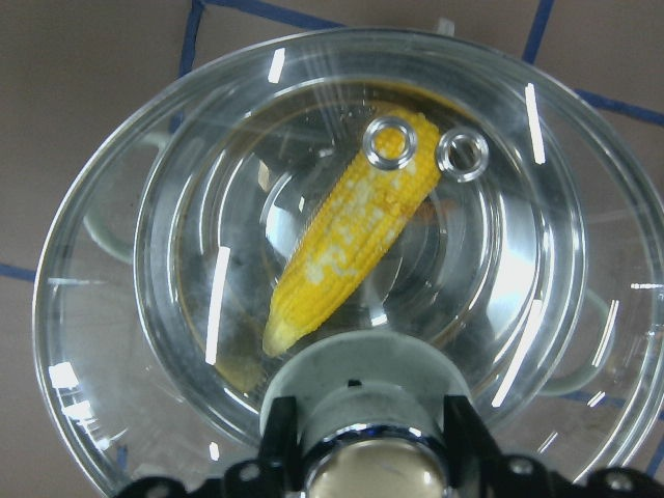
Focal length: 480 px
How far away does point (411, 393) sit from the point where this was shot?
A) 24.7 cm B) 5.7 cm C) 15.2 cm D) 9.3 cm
C
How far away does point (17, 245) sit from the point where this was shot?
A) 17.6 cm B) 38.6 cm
B
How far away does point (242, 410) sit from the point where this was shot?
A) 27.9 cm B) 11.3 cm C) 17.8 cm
A
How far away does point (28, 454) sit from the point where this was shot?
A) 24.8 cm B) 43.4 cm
B
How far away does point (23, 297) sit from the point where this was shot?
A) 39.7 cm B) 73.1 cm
A
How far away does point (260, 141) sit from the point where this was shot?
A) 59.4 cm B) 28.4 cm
B
